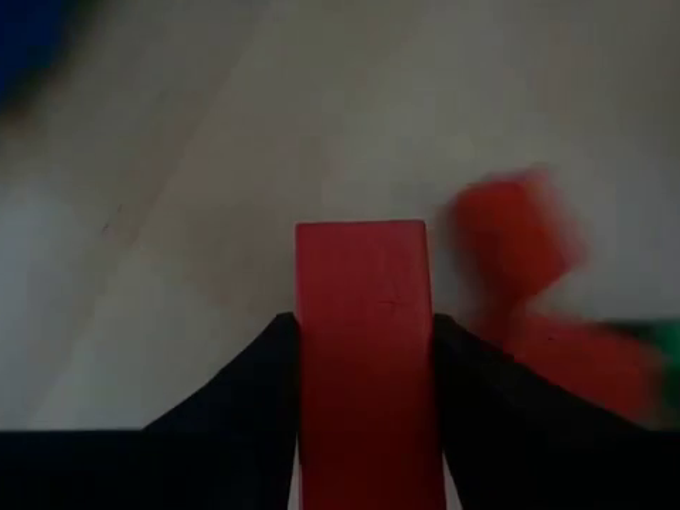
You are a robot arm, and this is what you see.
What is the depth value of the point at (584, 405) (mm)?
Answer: 67 millimeters.
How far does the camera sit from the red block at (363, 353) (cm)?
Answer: 9.2 centimeters.
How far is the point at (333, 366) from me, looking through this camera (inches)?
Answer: 3.6 inches.
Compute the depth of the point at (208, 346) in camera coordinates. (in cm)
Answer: 12.9 centimeters.
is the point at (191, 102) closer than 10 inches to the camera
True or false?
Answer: True.
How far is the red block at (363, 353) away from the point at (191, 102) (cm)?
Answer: 9.6 centimeters.
